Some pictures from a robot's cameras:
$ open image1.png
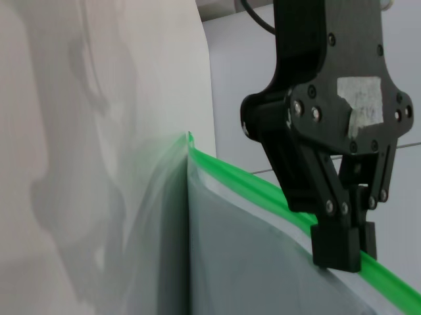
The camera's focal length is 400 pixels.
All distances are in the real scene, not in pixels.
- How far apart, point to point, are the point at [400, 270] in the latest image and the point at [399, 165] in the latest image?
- About 13.1 cm, straight-line.
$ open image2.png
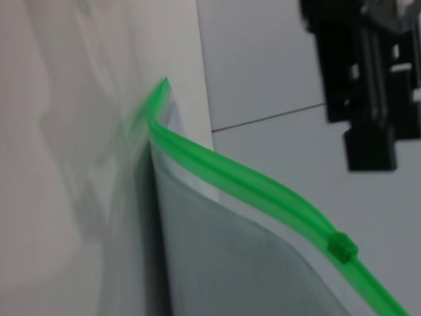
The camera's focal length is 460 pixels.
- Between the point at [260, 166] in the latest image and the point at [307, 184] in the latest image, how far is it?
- approx 5.6 cm
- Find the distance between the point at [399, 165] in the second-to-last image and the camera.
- 51.2 cm from the camera.
